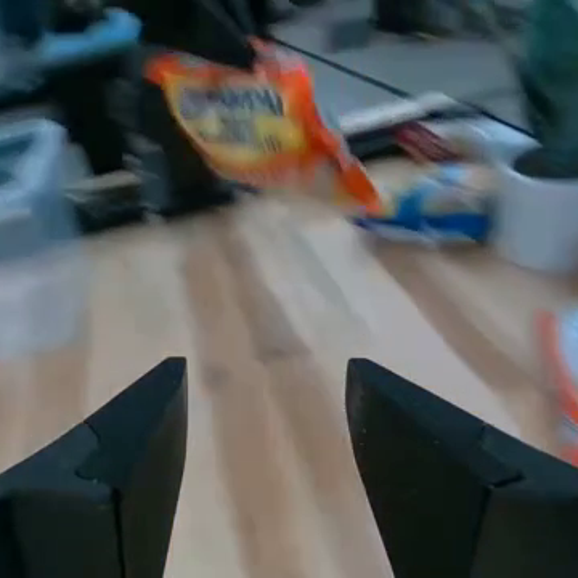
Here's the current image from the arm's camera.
The blue-yellow Maruchan packet near (434,211) sideways from the fingers: how far in cm?
Right 17.8 cm.
In the approach direction, what's the distance between the fingertips and the blue-yellow Maruchan packet near (434,211) in cm?
Around 36.5 cm.
